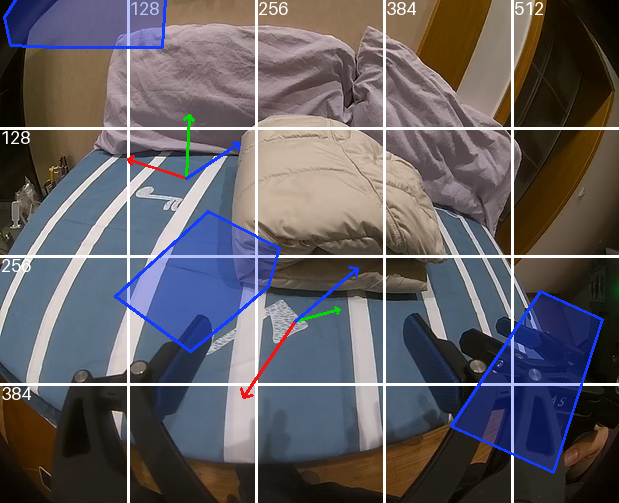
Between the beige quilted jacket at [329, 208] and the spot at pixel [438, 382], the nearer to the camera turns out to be the spot at pixel [438, 382].
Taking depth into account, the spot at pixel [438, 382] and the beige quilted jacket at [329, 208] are 184 millimetres apart.
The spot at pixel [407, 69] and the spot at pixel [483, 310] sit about 538 millimetres from each other.
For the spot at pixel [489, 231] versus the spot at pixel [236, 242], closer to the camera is the spot at pixel [236, 242].
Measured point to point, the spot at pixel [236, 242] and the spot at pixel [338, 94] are 433 millimetres apart.
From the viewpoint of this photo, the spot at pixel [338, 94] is 453 millimetres away.
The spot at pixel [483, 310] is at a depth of 353 millimetres.
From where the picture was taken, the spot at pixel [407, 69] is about 385 millimetres away.
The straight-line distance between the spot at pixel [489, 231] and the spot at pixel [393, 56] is 619 millimetres.
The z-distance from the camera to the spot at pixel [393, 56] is 374 millimetres.
